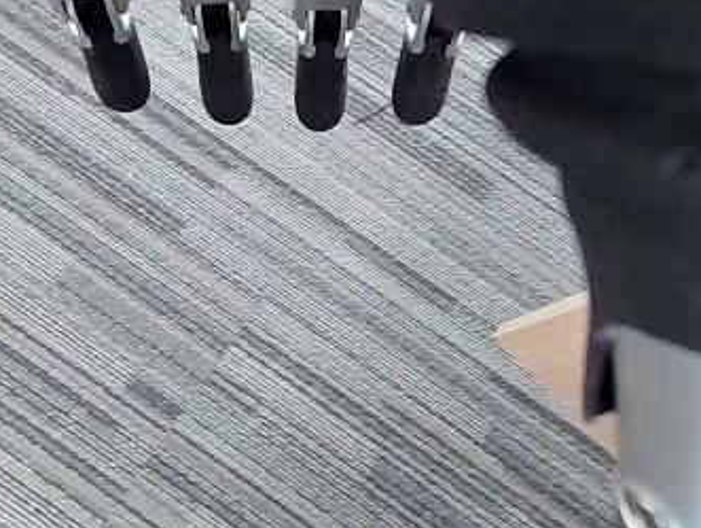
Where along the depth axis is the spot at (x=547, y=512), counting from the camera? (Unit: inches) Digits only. 22.8
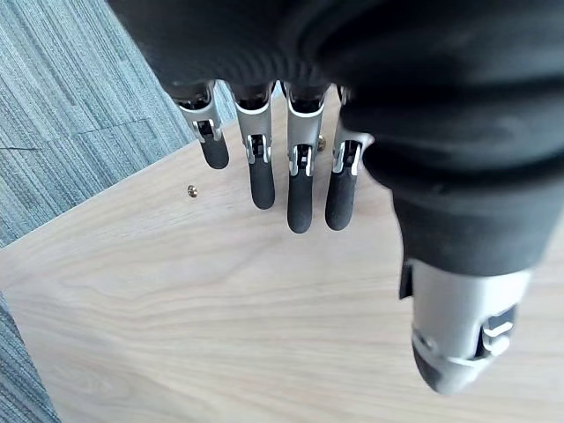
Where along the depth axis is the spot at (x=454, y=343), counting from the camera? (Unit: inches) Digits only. 2.5
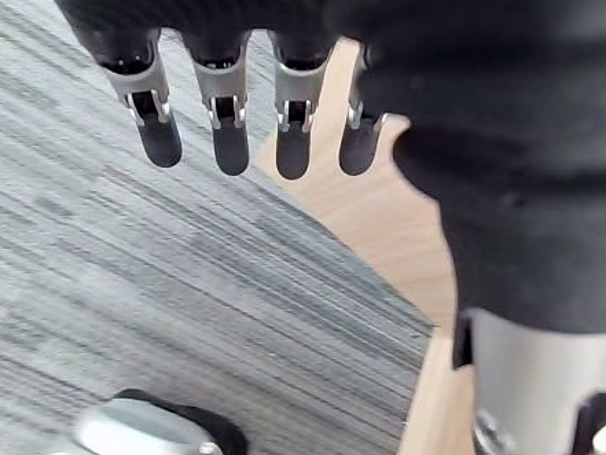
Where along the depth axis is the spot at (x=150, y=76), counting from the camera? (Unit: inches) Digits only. 5.1
